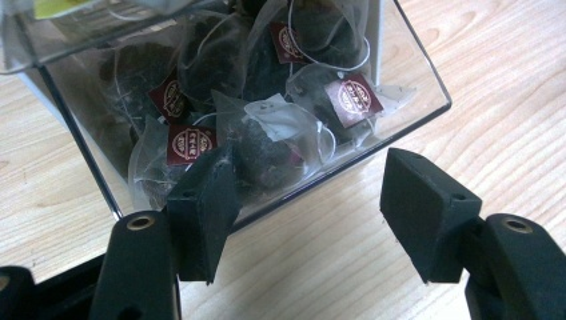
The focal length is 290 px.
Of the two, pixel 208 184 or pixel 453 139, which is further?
pixel 453 139

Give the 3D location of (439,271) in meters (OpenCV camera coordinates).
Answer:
(0.042, 0.030, 0.078)

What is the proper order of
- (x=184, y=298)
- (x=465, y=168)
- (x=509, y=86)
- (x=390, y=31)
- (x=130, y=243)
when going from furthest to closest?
(x=390, y=31) → (x=509, y=86) → (x=465, y=168) → (x=184, y=298) → (x=130, y=243)

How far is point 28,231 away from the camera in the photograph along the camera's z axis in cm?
17.8

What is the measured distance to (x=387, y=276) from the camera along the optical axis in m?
0.153

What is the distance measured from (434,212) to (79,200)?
0.206 m

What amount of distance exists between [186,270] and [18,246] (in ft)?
0.545

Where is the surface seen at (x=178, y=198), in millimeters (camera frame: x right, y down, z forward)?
(-26, 9, 72)

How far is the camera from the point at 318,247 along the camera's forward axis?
164 mm

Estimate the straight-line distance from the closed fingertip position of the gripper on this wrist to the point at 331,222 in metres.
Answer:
0.068

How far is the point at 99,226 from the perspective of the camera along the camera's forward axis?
0.583 feet

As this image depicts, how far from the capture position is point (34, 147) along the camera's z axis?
21.4cm

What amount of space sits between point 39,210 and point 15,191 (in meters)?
0.027

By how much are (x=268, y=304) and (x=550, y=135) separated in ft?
0.717

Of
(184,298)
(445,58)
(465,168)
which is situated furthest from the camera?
(445,58)

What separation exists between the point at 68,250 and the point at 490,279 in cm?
20.5

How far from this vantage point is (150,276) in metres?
0.055

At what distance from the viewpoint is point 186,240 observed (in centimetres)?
7.5

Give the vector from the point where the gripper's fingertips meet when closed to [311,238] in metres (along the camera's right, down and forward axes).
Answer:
(0.007, 0.037, 0.053)

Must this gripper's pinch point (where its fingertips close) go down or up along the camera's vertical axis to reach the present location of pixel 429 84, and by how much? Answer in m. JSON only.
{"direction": "up", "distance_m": 0.068}

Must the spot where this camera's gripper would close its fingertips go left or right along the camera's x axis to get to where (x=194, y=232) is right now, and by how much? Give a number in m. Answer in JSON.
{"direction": "left", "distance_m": 0.032}

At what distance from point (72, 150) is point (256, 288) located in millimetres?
170

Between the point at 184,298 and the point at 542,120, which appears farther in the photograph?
the point at 542,120

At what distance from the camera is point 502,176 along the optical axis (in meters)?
0.183

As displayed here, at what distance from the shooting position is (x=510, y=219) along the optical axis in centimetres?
6.8

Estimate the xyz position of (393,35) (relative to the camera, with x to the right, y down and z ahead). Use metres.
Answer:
(0.103, -0.117, 0.269)
